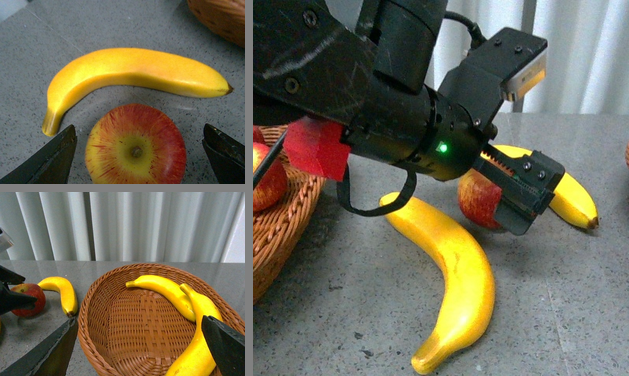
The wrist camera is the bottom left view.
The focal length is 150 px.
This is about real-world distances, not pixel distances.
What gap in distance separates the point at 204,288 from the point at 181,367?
0.19 metres

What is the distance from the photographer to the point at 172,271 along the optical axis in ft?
1.27

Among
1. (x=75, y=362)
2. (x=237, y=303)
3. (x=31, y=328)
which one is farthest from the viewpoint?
(x=237, y=303)

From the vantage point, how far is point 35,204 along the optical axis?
0.55 metres

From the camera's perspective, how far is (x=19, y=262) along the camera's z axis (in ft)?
1.97

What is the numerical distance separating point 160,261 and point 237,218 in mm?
303

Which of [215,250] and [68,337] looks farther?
[215,250]

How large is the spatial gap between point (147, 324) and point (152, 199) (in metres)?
0.45

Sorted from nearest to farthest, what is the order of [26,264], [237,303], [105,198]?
[237,303] → [105,198] → [26,264]

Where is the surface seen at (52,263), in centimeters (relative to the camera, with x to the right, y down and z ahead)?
(-27.5, -8.8, 59.7)

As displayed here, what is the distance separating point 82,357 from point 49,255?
1.740ft

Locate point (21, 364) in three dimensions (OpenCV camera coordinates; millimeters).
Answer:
(-41, 32, 61)

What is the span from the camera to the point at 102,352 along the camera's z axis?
0.22 m

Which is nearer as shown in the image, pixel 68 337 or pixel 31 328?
pixel 68 337

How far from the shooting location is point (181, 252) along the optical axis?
62.3 centimetres

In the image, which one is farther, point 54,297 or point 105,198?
point 105,198

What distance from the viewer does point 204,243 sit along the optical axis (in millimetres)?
605

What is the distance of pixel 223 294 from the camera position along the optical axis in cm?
41.2

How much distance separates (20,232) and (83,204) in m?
0.29

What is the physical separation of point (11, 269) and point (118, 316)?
473 mm

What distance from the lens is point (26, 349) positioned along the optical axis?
0.26 meters

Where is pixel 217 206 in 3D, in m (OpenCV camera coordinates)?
(0.337, -0.281, 0.534)

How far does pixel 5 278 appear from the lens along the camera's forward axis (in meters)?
0.30
